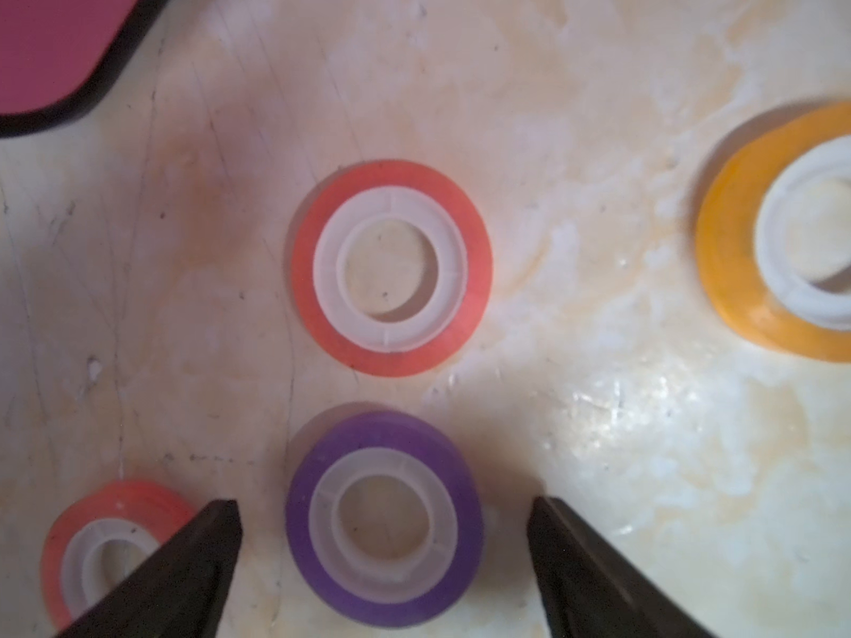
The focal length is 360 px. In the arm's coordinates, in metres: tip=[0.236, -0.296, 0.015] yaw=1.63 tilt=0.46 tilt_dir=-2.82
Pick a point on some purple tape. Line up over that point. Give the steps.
Purple tape: pixel (395, 430)
Going straight down, the gripper lands at: (383, 502)
Offset right in the image ≈ 0.004 m
Offset up in the image ≈ 0.021 m
Image right, in the arm's axes = (cos(yaw), sin(yaw)) = (cos(1.63), sin(1.63)) = (-0.059, 0.998)
Image up, in the arm's axes = (-sin(yaw), cos(yaw)) = (-0.998, -0.059)
Move = offset right * image right + offset up * image up = 0.004 * (-0.059, 0.998) + 0.021 * (-0.998, -0.059) = (-0.021, 0.003) m
Goal = tip + move = (0.236, -0.296) + (-0.021, 0.003) = (0.215, -0.293) m
Length of the move = sqrt((-0.021)^2 + 0.003^2) = 0.021 m
Lined up before moving (within 0.02 m)? 0.021 >= 0.02, so no
